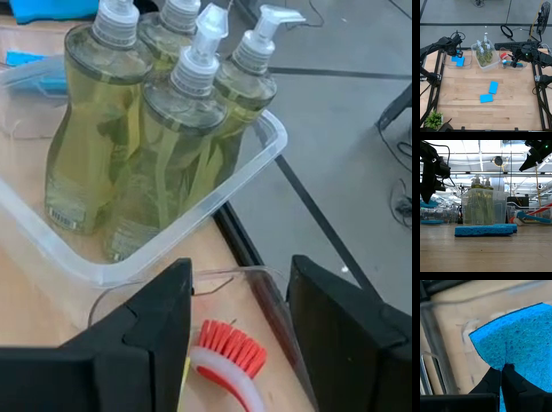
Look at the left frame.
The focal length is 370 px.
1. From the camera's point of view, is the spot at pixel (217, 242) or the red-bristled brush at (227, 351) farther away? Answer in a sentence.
Looking at the red-bristled brush at (227, 351) and the spot at pixel (217, 242), the one further back is the spot at pixel (217, 242).
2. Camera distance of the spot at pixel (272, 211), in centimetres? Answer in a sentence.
From where the picture was taken, the spot at pixel (272, 211) is about 175.8 cm away.
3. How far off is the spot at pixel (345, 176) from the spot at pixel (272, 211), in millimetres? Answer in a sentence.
Measured point to point, the spot at pixel (272, 211) and the spot at pixel (345, 176) are 646 mm apart.
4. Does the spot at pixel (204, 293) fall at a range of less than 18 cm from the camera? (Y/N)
N.
